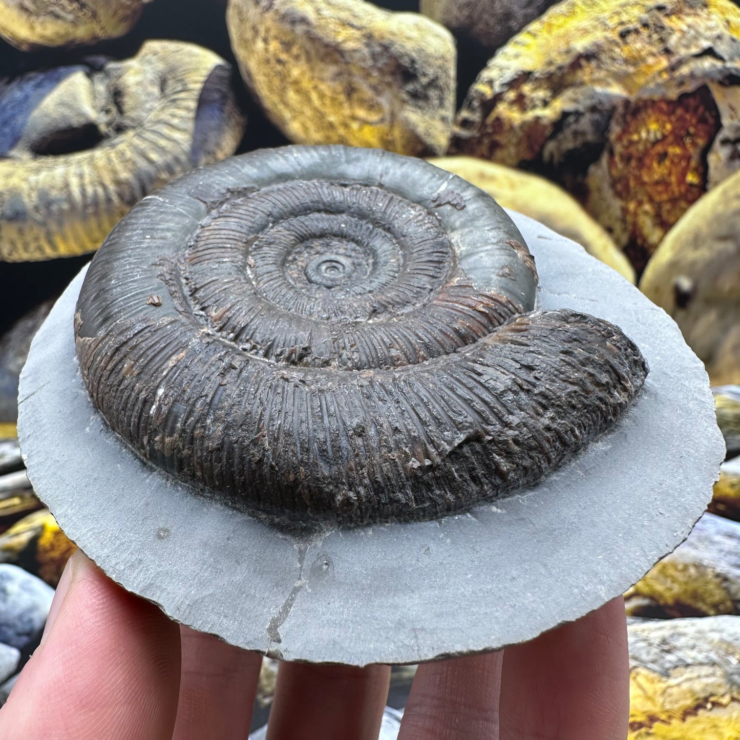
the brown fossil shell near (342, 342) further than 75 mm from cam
Yep.
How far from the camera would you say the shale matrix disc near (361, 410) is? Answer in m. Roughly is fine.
Approximately 0.11 m.
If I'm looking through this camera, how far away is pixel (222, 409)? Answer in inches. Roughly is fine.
Pixel (222, 409) sits about 5 in away.
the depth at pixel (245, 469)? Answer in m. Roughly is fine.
It's 0.11 m away.
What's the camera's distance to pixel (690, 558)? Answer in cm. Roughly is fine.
Its depth is about 15 cm.
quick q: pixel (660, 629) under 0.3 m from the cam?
Yep.
